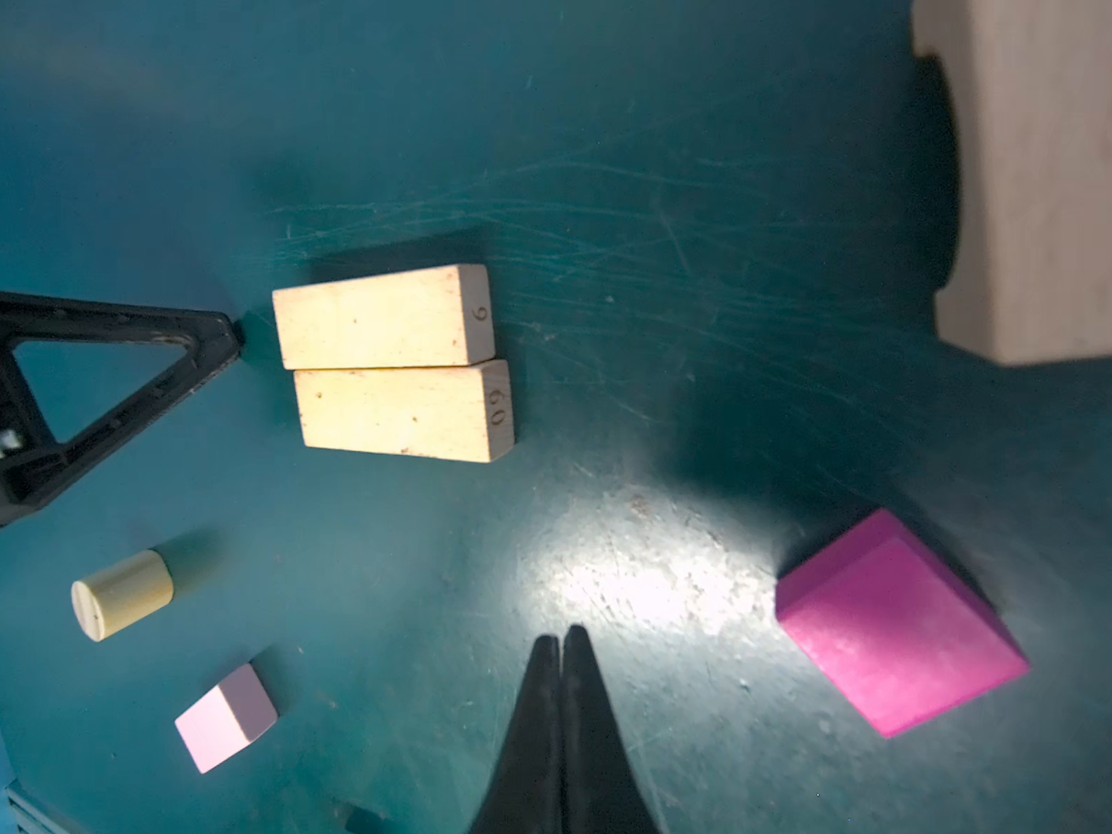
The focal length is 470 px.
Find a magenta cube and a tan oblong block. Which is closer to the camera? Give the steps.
Magenta cube: at (912, 645), depth ≈ 9.1 cm
Tan oblong block: at (130, 589), depth ≈ 23.4 cm
Compare the depths: 9.1 < 23.4
Answer: magenta cube
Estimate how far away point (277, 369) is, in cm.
18.2
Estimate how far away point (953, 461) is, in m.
0.10
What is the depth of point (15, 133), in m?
0.24
